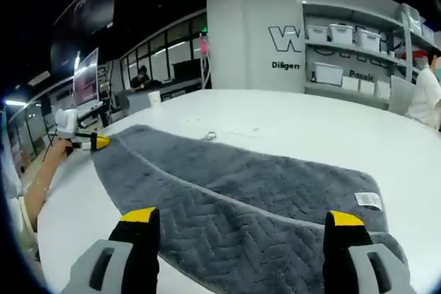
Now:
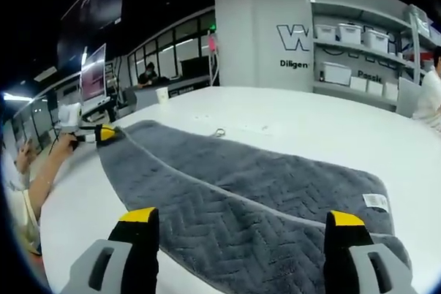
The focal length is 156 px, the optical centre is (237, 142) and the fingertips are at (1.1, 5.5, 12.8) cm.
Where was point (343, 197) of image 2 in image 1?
[334, 197]
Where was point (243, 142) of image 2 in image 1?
[234, 144]
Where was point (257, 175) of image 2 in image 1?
[247, 177]
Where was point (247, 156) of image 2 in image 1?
[238, 159]
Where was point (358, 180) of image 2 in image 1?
[350, 179]
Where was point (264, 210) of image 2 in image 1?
[254, 212]
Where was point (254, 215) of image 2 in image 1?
[244, 217]
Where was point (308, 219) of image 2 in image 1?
[299, 219]
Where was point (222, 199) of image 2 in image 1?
[213, 201]
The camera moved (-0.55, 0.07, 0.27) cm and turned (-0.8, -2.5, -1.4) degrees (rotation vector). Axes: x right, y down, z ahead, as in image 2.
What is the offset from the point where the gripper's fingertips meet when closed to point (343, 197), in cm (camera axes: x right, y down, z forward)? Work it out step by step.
Same point in image 1: (334, 197)
Lens distortion: too large to triangulate
Depth by eye ≈ 16.2 cm
Right of the camera ≈ 14.2 cm
Down from the camera ≈ 7.4 cm
Offset = (right, down, depth) − fingertips = (14.2, 7.4, 16.2) − (1.1, 5.5, 12.8) = (13.1, 1.9, 3.4) cm
Would closing now pinch that exact spot? no
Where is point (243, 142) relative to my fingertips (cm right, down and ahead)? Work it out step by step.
Same point in image 1: (234, 144)
Lens distortion: small
Corrected for the turn = (234, 144) rotated by (0.8, 2.5, 1.4) degrees = (241, 142)
Shift in x = 241 − 243 = -2 px, too small to triangulate
Depth by eye ≈ 32.1 cm
Right of the camera ≈ 1.4 cm
Down from the camera ≈ -0.1 cm
Offset = (right, down, depth) − fingertips = (1.4, -0.1, 32.1) − (1.1, 5.5, 12.8) = (0.3, -5.6, 19.3) cm
Would closing now pinch that exact spot? no
